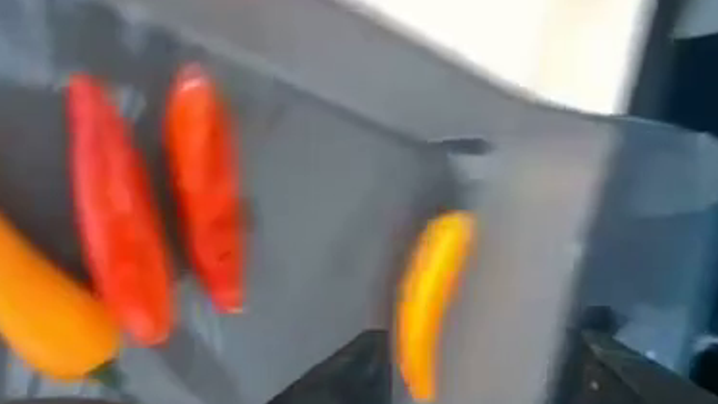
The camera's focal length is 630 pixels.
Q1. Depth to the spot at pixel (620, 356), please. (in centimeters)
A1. 8.7 cm

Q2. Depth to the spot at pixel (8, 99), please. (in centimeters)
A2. 14.2 cm

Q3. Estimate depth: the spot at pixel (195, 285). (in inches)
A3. 6.4 in

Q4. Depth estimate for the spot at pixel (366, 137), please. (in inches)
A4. 7.2 in

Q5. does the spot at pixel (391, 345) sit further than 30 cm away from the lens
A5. nope

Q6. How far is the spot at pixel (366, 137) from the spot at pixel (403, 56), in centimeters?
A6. 2.5 cm

